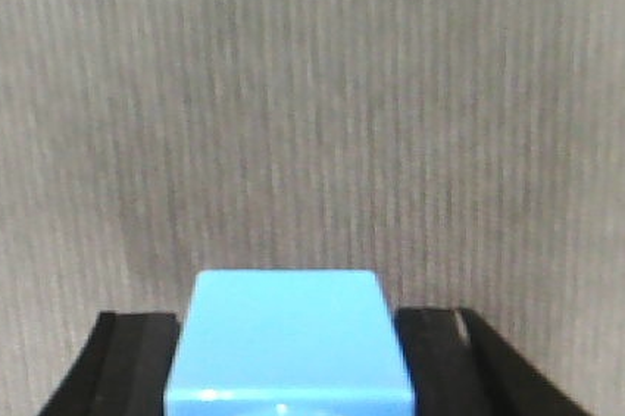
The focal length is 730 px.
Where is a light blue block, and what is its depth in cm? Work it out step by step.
Location: (287, 354)
Edges: (165, 407), (415, 407)
Size in the image = 415 − 165 = 250 px
Actual size ≈ 2.8 cm
Depth = focal length × actual size / size in the image = 730 × 2.8 / 250 = 8.2 cm
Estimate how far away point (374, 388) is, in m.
0.084
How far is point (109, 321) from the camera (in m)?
0.102
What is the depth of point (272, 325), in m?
0.097
